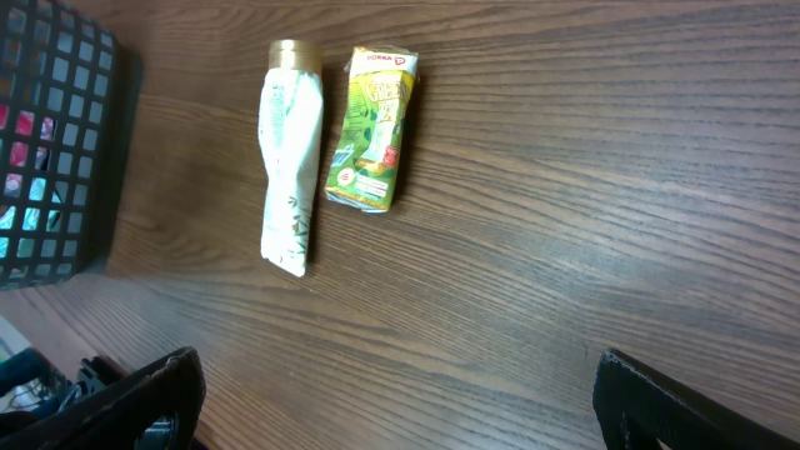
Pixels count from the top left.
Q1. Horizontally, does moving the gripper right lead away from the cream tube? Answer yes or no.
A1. Yes

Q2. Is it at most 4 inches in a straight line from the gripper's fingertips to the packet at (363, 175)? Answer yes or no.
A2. No

